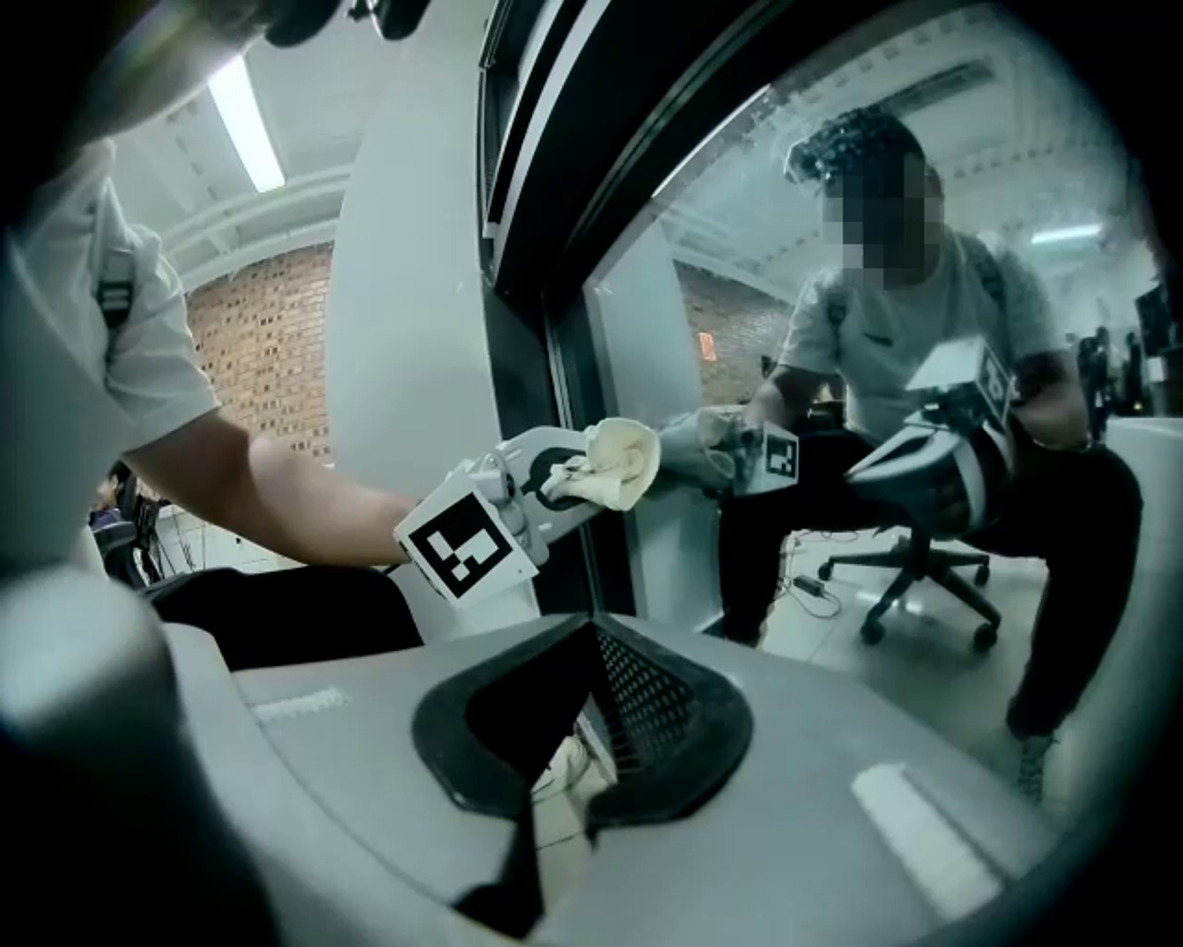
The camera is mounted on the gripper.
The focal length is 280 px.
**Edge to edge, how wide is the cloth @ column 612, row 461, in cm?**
8.0 centimeters

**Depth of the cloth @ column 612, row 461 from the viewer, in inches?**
8.9 inches

